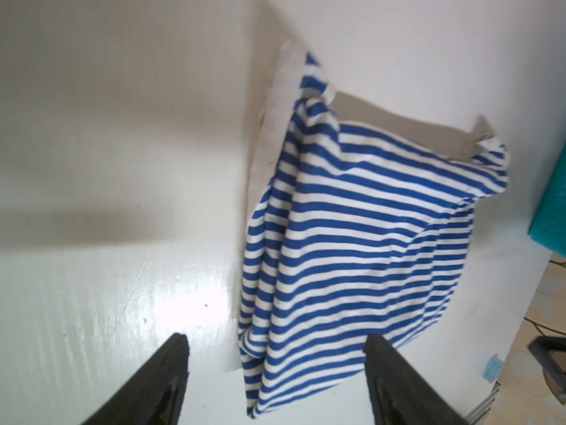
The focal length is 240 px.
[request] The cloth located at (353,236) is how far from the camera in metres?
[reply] approx. 0.158 metres
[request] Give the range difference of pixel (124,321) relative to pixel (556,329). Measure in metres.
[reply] approx. -0.417 metres
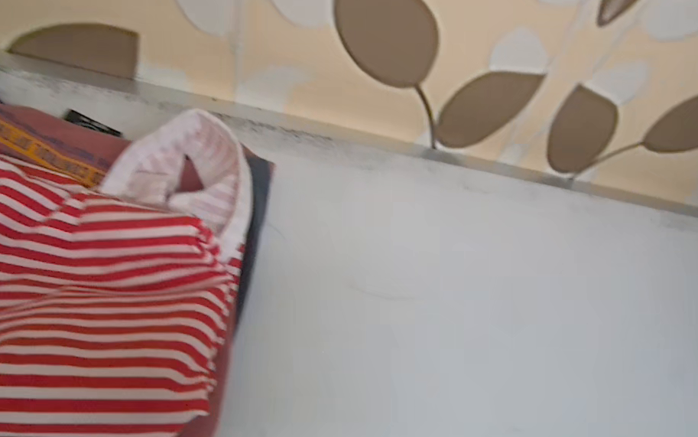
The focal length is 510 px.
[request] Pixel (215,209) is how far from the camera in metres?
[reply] approx. 0.304 metres
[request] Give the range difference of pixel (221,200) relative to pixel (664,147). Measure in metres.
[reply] approx. -0.223 metres
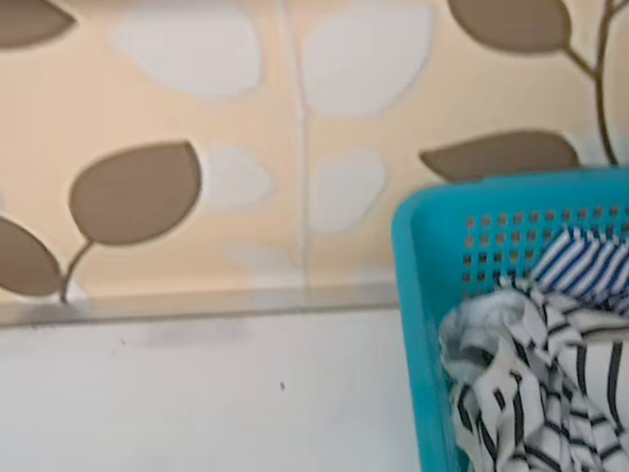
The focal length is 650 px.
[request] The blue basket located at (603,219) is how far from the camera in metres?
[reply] approx. 0.420 metres
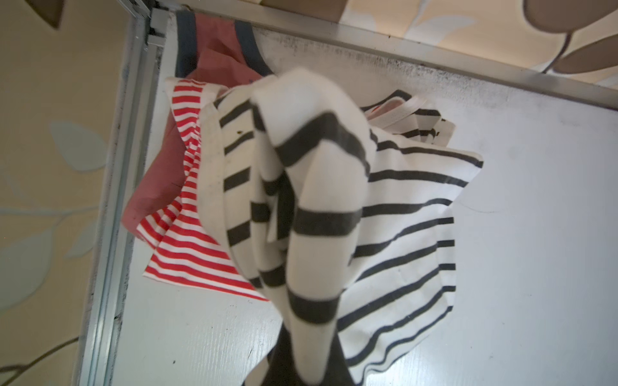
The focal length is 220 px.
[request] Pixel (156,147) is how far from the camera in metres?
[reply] approx. 0.235 metres
